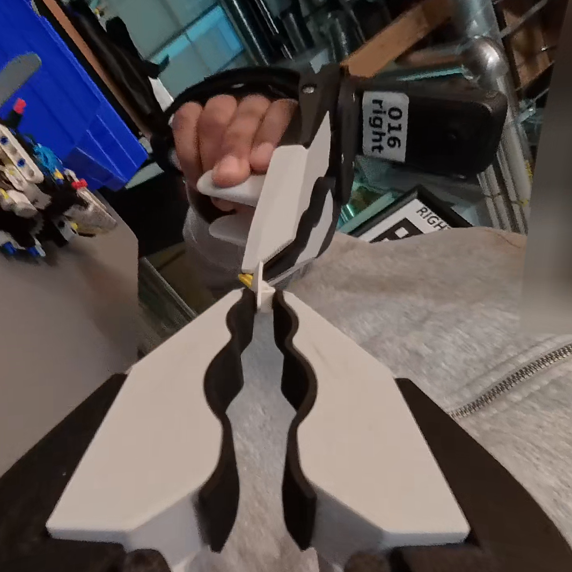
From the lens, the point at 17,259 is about 11.3 in away.
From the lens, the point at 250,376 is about 11.9 in away.
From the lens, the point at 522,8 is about 123.0 in away.
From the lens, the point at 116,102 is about 67.4 in away.
